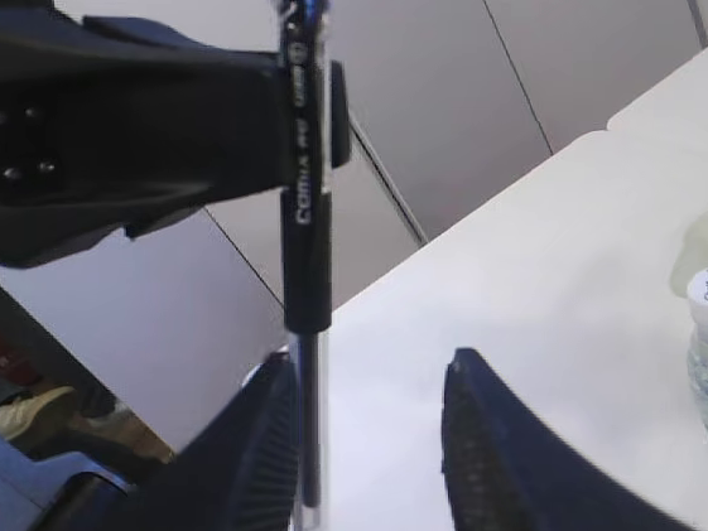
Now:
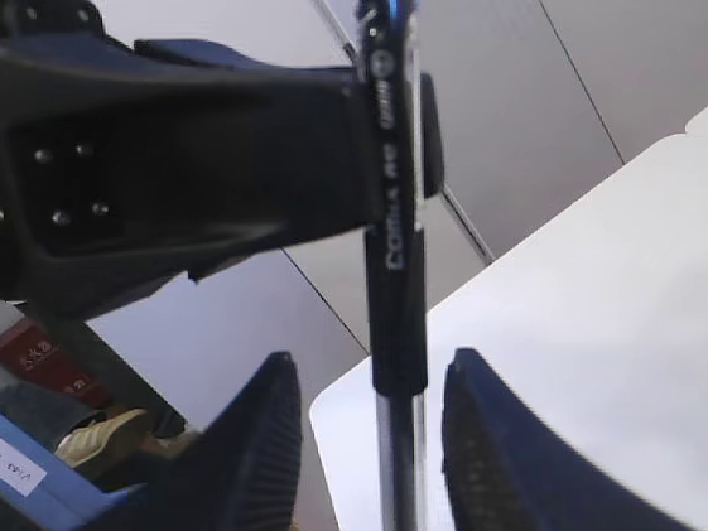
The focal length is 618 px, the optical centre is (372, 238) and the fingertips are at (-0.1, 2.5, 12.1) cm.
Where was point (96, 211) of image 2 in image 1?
[43, 169]
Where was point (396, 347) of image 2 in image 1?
[304, 292]
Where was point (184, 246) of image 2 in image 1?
[125, 201]
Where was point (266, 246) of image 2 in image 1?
[198, 202]
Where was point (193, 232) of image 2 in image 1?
[132, 189]
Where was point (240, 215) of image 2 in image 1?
[173, 175]
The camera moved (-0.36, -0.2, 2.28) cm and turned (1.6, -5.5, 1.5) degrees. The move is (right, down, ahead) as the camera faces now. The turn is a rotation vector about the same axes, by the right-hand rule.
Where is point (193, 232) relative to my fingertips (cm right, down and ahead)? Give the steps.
Match in image 1: (132, 189)
Lens distortion: too large to triangulate
Depth by eye ~ 11.1 cm
Right of the camera = (x - centre x) * depth / focal length = (193 - 372) * 11.1 / 618 = -3.2 cm
Down from the camera = (y - centre y) * depth / focal length = (232 - 238) * 11.1 / 618 = -0.1 cm
From the fingertips = (right, down, depth) - fingertips = (-3.2, -0.1, 11.1) - (-0.1, 2.5, 12.1) = (-3.1, -2.6, -1.0) cm
Between the fingers? no
